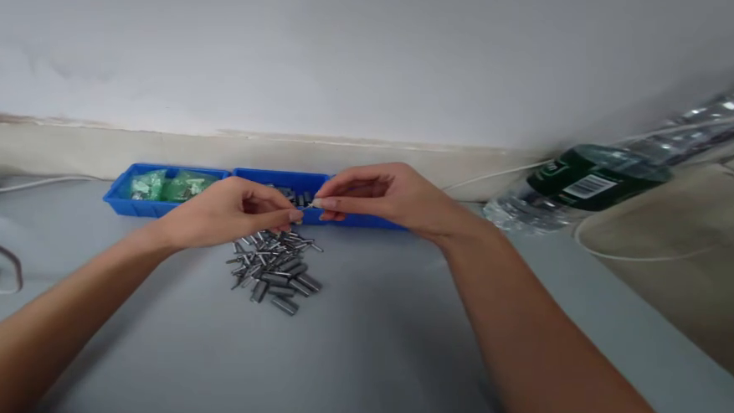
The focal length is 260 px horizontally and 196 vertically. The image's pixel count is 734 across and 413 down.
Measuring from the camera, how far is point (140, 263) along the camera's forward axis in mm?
158

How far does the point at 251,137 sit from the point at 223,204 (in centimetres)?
16.8

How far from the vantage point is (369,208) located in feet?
0.83

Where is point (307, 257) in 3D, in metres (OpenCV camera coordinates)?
(-0.072, 0.085, 0.340)

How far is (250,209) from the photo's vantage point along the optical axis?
261 mm

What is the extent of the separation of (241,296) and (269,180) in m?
0.21

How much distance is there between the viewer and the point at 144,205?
266 millimetres

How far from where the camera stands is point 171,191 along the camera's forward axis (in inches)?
11.23

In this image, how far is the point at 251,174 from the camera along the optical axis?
35.9cm

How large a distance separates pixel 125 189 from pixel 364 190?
309 mm

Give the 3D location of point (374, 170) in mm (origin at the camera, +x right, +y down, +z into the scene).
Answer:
(7, -45, 263)

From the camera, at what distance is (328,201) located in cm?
25.5

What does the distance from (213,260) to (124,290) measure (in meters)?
0.12

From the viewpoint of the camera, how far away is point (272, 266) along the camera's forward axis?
307 millimetres

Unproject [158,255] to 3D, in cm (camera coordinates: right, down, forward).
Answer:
(-15.3, 5.4, 16.8)

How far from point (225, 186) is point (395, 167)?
15.6 cm

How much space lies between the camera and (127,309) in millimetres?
213

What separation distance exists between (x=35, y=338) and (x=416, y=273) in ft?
1.20
